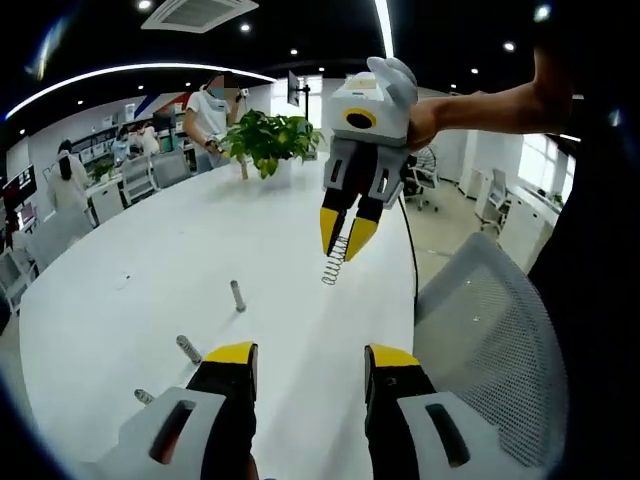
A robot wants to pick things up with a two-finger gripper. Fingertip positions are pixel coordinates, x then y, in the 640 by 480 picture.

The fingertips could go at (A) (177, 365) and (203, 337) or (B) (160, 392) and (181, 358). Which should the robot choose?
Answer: A

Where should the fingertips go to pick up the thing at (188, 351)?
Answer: [[188, 336], [192, 367]]

